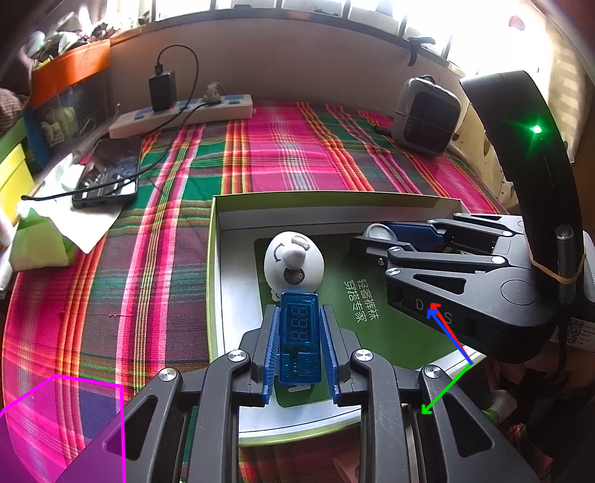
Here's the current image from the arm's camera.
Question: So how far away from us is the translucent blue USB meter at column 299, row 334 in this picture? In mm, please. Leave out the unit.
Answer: 117

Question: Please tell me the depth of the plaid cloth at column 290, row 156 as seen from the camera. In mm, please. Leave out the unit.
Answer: 250

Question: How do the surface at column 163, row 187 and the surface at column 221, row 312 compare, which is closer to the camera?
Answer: surface at column 221, row 312

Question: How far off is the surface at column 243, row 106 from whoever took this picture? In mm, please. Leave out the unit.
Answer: 300

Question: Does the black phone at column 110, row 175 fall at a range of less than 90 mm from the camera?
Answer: no

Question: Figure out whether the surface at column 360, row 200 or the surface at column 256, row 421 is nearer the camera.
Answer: surface at column 256, row 421

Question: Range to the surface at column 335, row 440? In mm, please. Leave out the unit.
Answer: 96

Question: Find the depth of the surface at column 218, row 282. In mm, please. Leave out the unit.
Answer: 133

